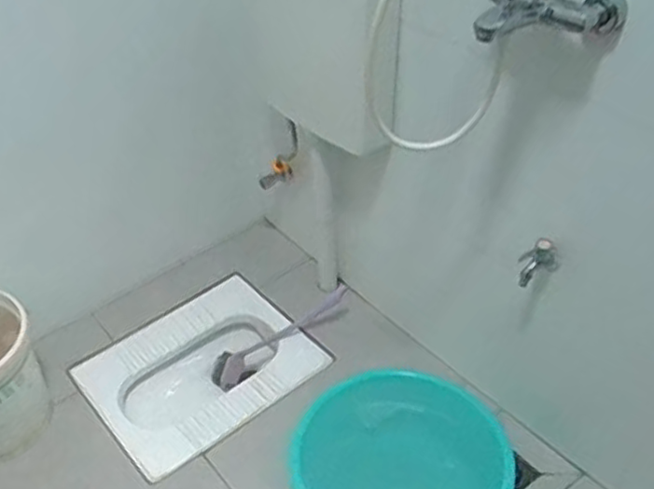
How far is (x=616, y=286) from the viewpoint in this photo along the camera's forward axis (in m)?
1.32

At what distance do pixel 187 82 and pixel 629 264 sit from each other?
1232mm

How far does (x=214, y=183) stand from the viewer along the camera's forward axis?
205.7 cm

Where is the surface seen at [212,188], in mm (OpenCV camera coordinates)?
(-340, -164, 2066)

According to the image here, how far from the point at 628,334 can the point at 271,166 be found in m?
0.99

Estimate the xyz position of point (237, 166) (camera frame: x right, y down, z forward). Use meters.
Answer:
(-0.255, -0.221, 1.991)

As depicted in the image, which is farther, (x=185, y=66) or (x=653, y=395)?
(x=185, y=66)

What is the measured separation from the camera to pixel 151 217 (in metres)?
2.18

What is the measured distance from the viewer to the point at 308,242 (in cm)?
196.4

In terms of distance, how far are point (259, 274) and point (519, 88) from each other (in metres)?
1.17

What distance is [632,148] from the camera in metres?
1.04

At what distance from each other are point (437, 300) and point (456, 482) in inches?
17.02

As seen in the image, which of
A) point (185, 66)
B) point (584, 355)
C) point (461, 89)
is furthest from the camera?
point (185, 66)

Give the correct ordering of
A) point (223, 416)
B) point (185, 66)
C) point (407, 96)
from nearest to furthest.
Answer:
point (407, 96)
point (223, 416)
point (185, 66)

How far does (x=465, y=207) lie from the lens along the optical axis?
1.40 m

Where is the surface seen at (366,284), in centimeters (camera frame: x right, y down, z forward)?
(10.1, 10.5, 183.0)

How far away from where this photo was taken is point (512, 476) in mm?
1481

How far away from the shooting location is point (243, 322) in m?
1.93

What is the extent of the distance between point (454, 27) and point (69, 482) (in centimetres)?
125.2

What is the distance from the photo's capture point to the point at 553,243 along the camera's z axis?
52.88 inches

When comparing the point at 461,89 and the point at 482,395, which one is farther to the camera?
the point at 482,395

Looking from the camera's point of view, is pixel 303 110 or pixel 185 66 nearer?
pixel 303 110

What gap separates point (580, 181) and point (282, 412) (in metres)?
0.92
